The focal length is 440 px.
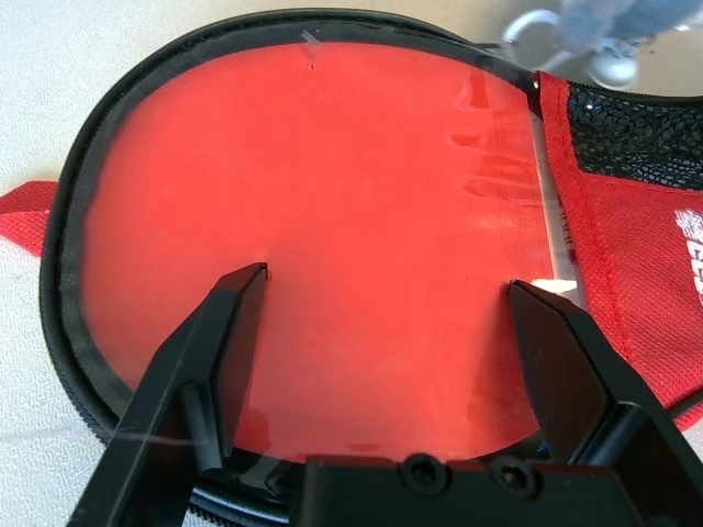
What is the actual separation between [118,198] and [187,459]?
9.9cm

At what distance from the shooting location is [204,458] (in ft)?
0.283

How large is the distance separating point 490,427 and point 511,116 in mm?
113

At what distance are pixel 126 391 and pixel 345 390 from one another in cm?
6.1

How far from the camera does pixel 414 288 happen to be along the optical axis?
0.135 meters

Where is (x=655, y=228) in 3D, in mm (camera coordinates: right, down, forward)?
(105, -13, 149)

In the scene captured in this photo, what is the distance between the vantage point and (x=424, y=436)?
118 millimetres

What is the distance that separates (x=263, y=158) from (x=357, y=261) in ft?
0.168

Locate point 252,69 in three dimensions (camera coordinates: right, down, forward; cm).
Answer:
(-3.8, -7.6, 16.7)

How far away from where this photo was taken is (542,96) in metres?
0.167

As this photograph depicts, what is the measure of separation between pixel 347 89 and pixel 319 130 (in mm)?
22

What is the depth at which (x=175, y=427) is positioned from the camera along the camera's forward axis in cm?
7.4

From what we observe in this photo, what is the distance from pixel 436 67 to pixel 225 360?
14.3 cm

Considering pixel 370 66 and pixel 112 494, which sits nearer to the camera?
pixel 112 494

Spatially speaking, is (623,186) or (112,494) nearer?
(112,494)

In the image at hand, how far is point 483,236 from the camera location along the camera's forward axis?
143 mm

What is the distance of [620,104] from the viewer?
171 mm

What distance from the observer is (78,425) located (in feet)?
0.455

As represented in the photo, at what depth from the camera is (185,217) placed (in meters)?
0.142

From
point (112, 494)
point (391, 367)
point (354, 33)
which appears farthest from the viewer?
point (354, 33)

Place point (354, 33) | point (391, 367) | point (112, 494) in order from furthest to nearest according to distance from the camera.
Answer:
1. point (354, 33)
2. point (391, 367)
3. point (112, 494)

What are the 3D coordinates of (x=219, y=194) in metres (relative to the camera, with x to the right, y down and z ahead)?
(-0.045, -0.024, 0.146)

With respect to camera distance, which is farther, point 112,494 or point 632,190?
point 632,190
